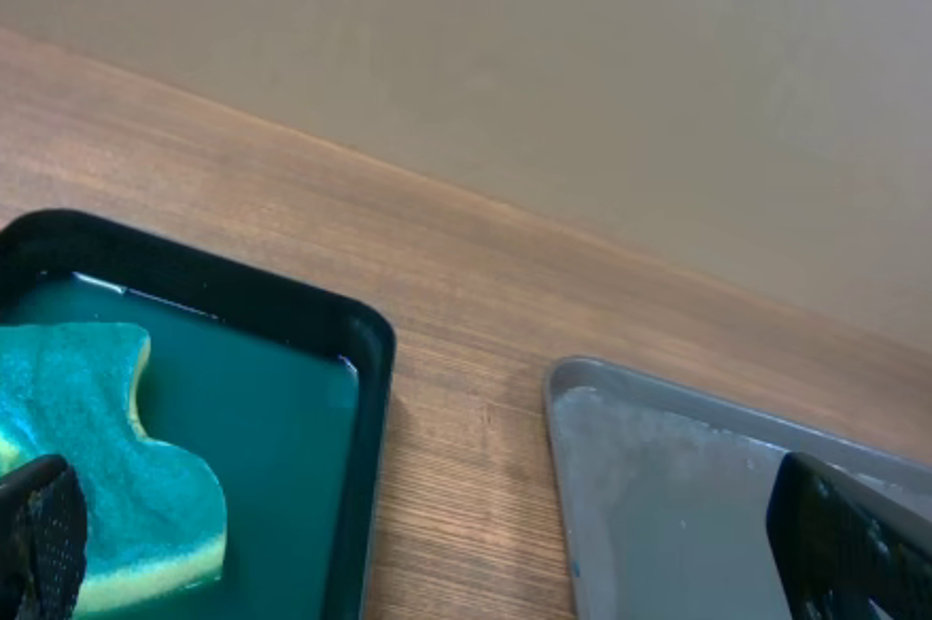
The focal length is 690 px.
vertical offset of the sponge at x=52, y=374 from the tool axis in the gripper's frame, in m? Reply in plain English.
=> The up/down offset of the sponge at x=52, y=374 from the tool axis, in the gripper frame, is 0.082 meters down.
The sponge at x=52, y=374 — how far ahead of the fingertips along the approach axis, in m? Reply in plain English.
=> The forward distance from the fingertips along the tool axis to the sponge at x=52, y=374 is 0.137 meters.
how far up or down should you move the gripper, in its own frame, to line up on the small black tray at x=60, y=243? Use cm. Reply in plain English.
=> The gripper's vertical error to the small black tray at x=60, y=243, expressed in its own frame, is 7.3 centimeters down.
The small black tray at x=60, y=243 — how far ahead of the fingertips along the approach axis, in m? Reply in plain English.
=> The forward distance from the fingertips along the tool axis to the small black tray at x=60, y=243 is 0.231 meters.
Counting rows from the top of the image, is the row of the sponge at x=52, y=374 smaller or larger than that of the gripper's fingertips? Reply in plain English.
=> The row number is smaller for the sponge at x=52, y=374.
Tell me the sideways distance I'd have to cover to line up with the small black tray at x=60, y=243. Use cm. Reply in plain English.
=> The left/right displacement of the small black tray at x=60, y=243 relative to the tool tip is 17.9 centimeters left.
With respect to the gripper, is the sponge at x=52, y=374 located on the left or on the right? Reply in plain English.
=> From the hand's current position, the sponge at x=52, y=374 is to the left.
